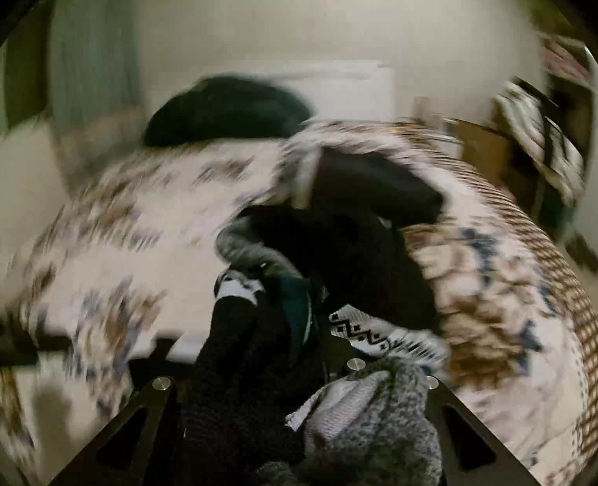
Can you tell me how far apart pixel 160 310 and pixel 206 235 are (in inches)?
2.89

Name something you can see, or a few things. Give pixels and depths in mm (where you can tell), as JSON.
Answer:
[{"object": "dark green garment", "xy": [225, 112]}, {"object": "black sock", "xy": [374, 186]}, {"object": "floral blanket", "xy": [120, 245], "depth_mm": 177}, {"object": "patterned sock", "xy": [366, 331], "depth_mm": 102}]

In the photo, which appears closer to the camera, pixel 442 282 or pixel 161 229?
pixel 442 282

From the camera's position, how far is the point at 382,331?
3.99 inches

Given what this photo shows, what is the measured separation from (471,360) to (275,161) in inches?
11.78

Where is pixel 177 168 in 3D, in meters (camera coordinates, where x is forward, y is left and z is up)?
(0.328, 0.188, 0.119)

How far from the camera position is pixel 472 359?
0.286 ft

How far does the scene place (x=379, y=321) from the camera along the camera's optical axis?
0.347 feet

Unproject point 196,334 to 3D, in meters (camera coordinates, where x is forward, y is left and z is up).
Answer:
(0.111, 0.053, -0.047)

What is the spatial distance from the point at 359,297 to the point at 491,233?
0.145 m

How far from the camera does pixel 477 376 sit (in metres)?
0.079

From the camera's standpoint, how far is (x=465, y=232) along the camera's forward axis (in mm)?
162

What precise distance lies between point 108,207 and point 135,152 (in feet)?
1.196

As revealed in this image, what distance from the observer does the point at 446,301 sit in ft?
0.384

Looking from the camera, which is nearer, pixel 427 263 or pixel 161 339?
pixel 161 339

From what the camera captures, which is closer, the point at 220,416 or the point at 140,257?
the point at 220,416

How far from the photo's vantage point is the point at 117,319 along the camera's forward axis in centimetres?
11.4

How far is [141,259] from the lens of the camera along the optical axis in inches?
6.27
